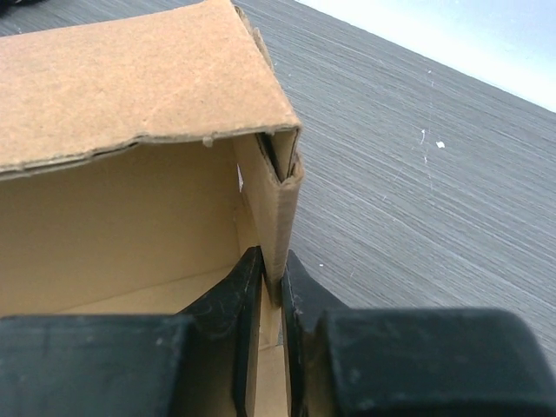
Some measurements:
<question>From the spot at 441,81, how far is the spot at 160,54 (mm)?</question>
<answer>It comes to 325 mm.</answer>
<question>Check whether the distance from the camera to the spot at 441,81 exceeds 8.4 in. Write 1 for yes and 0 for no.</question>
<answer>1</answer>
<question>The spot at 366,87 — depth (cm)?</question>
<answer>It's roughly 33.6 cm from the lens.</answer>
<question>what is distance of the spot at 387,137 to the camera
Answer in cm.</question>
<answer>Depth: 30.6 cm.</answer>
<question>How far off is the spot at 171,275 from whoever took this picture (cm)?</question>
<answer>It's 22.4 cm away.</answer>
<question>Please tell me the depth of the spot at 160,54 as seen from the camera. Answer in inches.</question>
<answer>Somewhere near 4.2 in.</answer>
